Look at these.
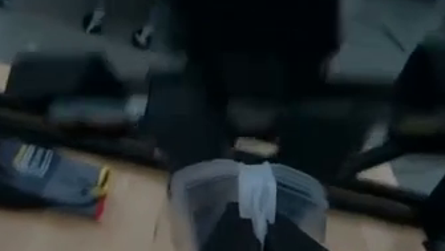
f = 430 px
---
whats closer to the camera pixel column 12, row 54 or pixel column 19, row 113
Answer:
Pixel column 19, row 113
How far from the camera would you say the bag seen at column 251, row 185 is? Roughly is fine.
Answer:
~11 cm
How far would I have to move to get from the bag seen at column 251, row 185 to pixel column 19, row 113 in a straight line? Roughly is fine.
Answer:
~57 cm
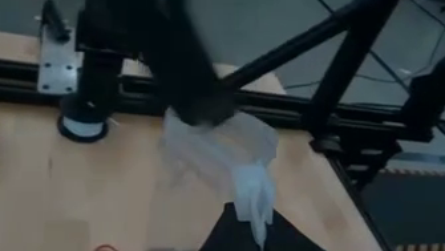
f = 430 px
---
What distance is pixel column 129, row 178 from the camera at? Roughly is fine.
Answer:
~53 cm
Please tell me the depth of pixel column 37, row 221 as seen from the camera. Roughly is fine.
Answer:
~44 cm
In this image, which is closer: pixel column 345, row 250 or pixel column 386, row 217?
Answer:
Pixel column 345, row 250
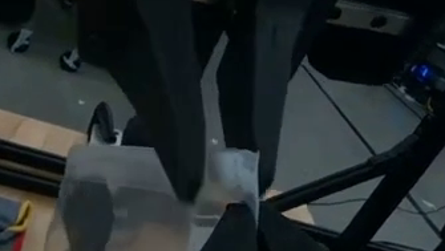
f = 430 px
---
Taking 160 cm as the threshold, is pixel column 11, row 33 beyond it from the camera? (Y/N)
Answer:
Y
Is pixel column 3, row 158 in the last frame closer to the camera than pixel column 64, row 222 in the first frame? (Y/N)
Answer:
N
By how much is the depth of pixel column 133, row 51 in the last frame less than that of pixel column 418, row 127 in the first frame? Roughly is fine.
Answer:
4 cm
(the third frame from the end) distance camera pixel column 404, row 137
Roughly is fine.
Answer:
~17 cm
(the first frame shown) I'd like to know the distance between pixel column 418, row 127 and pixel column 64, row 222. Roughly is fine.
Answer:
~42 cm
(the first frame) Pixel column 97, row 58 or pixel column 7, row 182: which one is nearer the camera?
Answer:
Pixel column 97, row 58
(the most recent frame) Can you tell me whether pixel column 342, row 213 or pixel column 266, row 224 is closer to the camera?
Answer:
Pixel column 266, row 224
